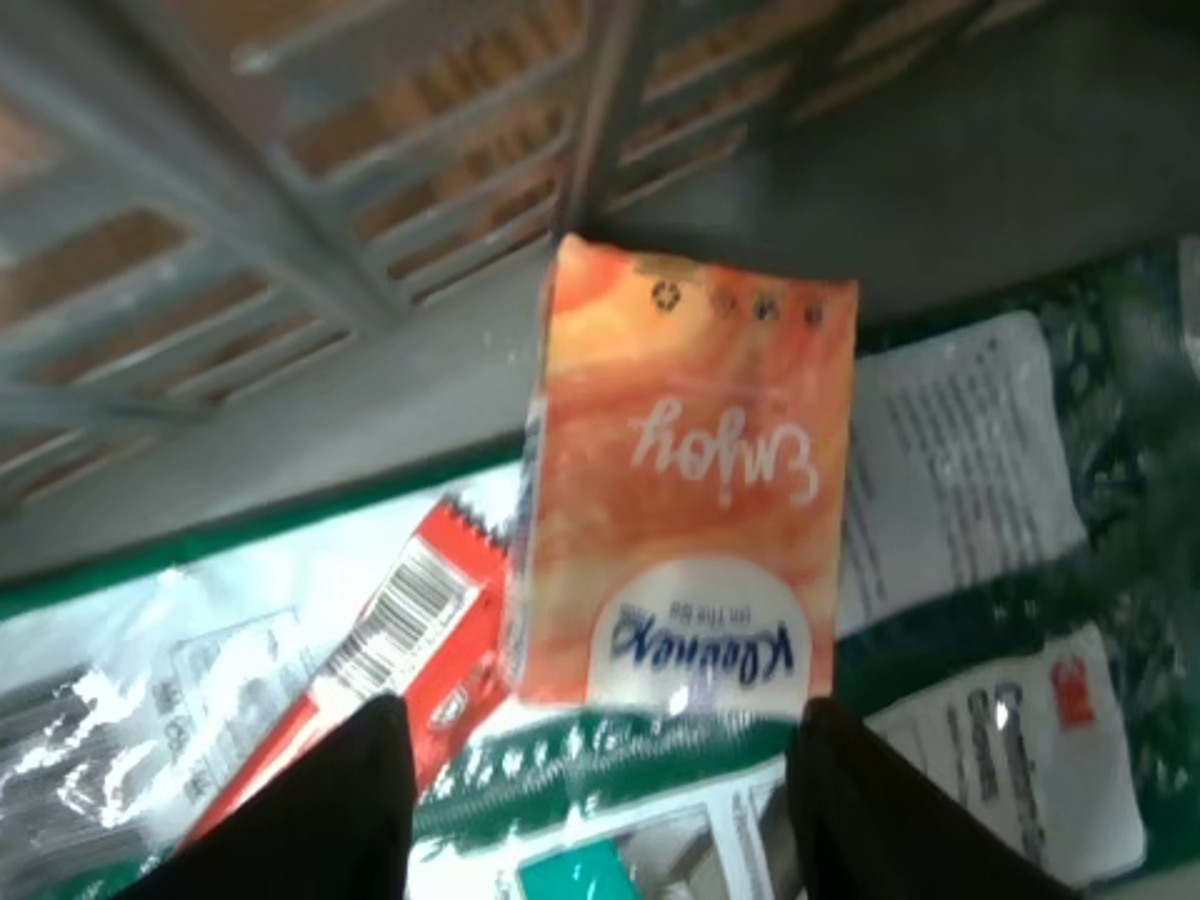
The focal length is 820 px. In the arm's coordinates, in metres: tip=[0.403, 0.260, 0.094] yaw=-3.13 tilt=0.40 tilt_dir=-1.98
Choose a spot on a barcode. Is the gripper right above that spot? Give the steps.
Barcode: at (401, 623)
Spot straight below the gripper: (555, 656)
Error right in the image ≈ -0.025 m
Error up in the image ≈ -0.002 m
Image right, in the arm's axes = (cos(yaw), sin(yaw)) = (cos(-3.13), sin(-3.13)) = (-1.000, -0.012)
Image up, in the arm's axes = (-sin(yaw), cos(yaw)) = (0.012, -1.000)
Move = error right × image right + error up × image up = -0.025 × (-1.000, -0.012) + (-0.002) × (0.012, -1.000) = (0.025, 0.002) m
Target = tip + move = (0.403, 0.260) + (0.025, 0.002) = (0.428, 0.262) m
Distance to move = √(0.025² + 0.002²) = 0.025 m
Lined up (within 0.02 m)? 0.025 ≥ 0.02, so no
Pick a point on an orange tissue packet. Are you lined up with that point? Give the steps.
Orange tissue packet: at (691, 476)
Spot straight below the gripper: (555, 656)
Error right in the image ≈ 0.020 m
Error up in the image ≈ 0.028 m
Image right, in the arm's axes = (cos(yaw), sin(yaw)) = (cos(-3.13), sin(-3.13)) = (-1.000, -0.012)
Image up, in the arm's axes = (-sin(yaw), cos(yaw)) = (0.012, -1.000)
Move = error right × image right + error up × image up = 0.020 × (-1.000, -0.012) + 0.028 × (0.012, -1.000) = (-0.020, -0.028) m
Target = tip + move = (0.403, 0.260) + (-0.020, -0.028) = (0.383, 0.232) m
Distance to move = √((-0.020)² + (-0.028)²) = 0.034 m
Lined up (within 0.02 m)? 0.034 ≥ 0.02, so no
